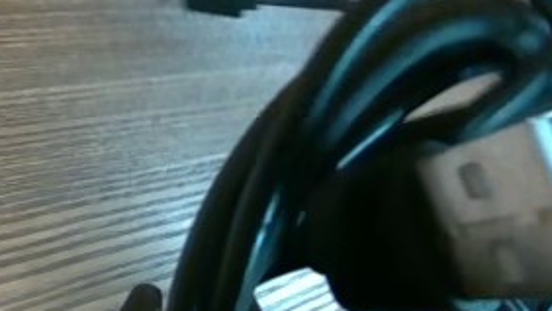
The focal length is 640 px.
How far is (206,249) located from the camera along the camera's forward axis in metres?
0.085

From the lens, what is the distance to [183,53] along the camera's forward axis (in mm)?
238

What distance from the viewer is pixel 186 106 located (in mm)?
246

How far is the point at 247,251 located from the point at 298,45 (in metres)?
0.199

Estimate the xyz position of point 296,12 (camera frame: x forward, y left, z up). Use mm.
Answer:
(269, -8, 61)

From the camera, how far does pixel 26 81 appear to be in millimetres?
201

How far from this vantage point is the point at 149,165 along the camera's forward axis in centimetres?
24.3

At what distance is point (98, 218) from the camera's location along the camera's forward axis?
0.768 ft

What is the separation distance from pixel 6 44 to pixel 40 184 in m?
0.051

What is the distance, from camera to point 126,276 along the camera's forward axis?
250mm

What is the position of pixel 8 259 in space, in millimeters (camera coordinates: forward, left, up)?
(215, 93, -36)

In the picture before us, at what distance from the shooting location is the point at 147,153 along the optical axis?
241mm

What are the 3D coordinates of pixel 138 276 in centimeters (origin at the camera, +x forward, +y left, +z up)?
(25.3, 5.5, -4.8)

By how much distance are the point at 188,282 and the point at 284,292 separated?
23.3 cm

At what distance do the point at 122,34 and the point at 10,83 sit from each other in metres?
0.043

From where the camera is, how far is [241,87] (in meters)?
0.261
